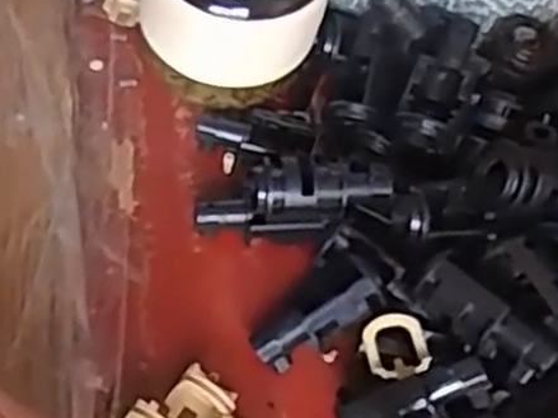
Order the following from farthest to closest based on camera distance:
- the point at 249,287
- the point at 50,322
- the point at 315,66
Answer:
the point at 315,66 > the point at 249,287 > the point at 50,322

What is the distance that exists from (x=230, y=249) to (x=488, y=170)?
4.12 inches

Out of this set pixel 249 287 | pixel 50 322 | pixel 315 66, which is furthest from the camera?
pixel 315 66

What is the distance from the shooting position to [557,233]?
0.34 metres

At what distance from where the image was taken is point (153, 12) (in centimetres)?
35.3

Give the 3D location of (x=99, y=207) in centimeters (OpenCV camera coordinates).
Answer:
(-7.5, 0.0, 35.8)

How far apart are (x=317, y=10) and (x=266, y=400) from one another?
15.4 cm

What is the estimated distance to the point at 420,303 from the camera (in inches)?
13.12

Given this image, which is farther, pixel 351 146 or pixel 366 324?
pixel 351 146

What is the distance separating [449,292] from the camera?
0.32 m

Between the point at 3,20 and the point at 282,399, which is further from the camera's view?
the point at 3,20

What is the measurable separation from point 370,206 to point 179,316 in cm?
8.8

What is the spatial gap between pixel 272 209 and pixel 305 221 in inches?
0.57

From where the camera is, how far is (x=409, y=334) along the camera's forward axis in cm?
32.9

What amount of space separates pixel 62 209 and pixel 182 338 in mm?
70

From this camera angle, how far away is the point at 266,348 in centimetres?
32.8

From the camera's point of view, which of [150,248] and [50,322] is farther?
[150,248]

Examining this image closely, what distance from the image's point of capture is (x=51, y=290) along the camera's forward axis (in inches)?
12.65

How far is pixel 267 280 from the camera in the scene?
354mm

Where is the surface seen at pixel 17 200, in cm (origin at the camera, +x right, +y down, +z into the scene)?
(-10.3, -0.3, 33.5)

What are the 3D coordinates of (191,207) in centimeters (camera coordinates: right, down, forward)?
(-3.7, -0.1, 36.6)

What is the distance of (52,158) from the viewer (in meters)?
0.35

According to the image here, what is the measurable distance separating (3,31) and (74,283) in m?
0.12
